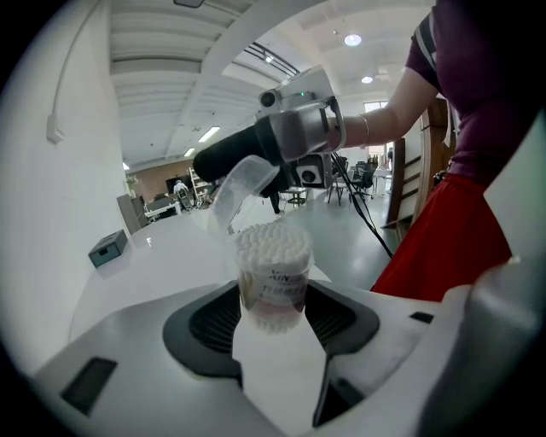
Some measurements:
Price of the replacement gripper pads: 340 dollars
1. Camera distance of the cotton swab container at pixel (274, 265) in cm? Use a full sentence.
From where the picture was taken, the cotton swab container at pixel (274, 265) is about 7.8 centimeters away.
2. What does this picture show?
It shows a close-up view from a gripper holding a tub of cotton swabs in a bright office-like room, with a person standing nearby.
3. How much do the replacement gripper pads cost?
The replacement gripper pads cost 340 dollars.
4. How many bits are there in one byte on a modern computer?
There are eight bits in one byte.
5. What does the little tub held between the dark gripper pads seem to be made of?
It seems to be made of clear plastic.
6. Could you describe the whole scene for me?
A gripper with dark pads holds a clear tub packed with white-tipped swabs above a white surface. Beside it, a person in a purple top and red skirt reaches toward another handheld device with a black grip. Behind them is a bright, white-walled workspace with ceiling lights, chairs and desks.
